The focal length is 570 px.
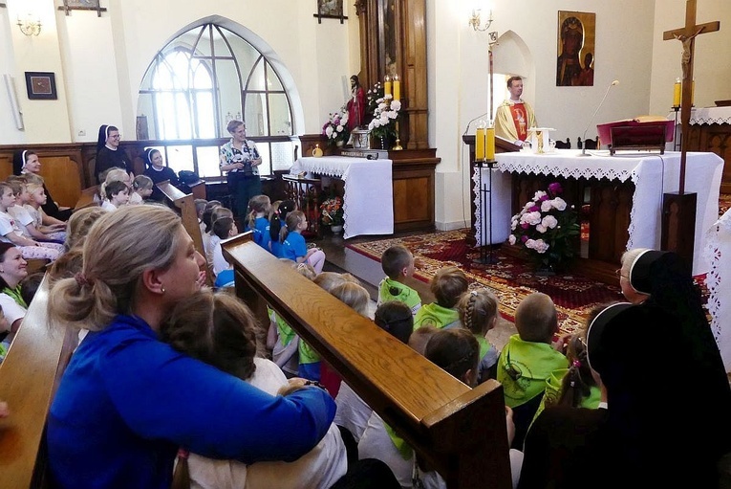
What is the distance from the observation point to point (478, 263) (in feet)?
18.4

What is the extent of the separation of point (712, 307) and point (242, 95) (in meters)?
7.75

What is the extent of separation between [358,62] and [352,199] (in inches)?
120

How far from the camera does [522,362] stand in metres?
2.18

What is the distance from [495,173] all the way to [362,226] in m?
1.87

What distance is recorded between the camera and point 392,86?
25.2 feet

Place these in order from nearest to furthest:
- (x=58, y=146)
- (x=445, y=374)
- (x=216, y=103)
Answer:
(x=445, y=374) → (x=58, y=146) → (x=216, y=103)

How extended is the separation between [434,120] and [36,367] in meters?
6.61

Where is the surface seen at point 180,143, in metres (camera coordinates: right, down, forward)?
(-2.86, -1.56, 8.86)

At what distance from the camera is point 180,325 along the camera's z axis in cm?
125

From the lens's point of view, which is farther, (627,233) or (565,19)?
(565,19)

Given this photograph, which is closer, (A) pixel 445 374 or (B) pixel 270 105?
(A) pixel 445 374

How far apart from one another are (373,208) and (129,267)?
6.00 metres

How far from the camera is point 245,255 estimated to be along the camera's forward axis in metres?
2.45

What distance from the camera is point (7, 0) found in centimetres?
723

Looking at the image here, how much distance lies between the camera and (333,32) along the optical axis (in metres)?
8.93

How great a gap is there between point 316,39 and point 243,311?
826 centimetres

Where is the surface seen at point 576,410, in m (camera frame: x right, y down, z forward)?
(0.57, 0.45, 1.56)

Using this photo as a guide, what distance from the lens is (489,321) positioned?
2412 mm

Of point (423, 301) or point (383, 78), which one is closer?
point (423, 301)

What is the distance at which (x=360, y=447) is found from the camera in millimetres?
1820

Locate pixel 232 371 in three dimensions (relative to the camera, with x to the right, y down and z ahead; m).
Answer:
(-0.30, 0.28, 1.28)

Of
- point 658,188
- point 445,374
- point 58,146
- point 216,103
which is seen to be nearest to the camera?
point 445,374
